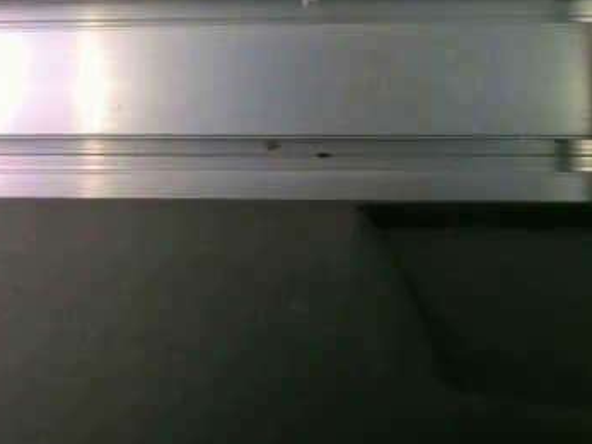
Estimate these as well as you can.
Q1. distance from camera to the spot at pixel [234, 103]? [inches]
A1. 8.0 inches.

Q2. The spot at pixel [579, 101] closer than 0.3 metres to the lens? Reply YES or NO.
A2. YES.

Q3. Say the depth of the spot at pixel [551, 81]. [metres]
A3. 0.193 metres.

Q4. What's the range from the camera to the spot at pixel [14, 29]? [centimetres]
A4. 20.2 centimetres.

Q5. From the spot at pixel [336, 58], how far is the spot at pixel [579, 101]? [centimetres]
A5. 7.2 centimetres.

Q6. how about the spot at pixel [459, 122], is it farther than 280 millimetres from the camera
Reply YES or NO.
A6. NO.

